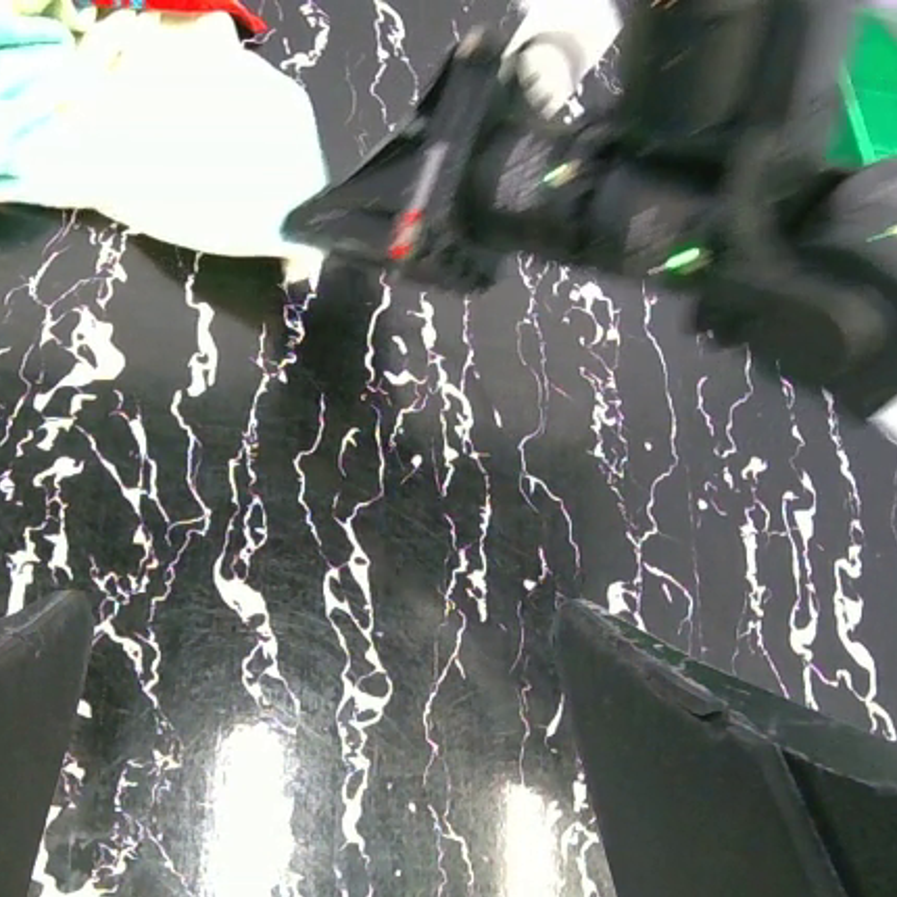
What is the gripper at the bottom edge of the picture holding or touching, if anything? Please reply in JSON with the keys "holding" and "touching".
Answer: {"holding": null, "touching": null}
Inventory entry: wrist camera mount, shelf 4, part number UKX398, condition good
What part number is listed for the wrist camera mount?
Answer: The part number listed is UKX398.
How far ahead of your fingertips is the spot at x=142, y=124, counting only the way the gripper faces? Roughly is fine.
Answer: 333 millimetres
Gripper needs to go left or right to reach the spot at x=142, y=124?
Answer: Left
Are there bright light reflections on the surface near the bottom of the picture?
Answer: Yes, there are.
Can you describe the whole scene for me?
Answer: A black surface with white, marble-like veins fills most of the view, with two dark open gripper jaws at the bottom. Another black robot arm, slightly blurred, reaches in from the upper right towards a bright white, fabric-like heap at the upper left. Something red shows at the top left and something green at the top right.
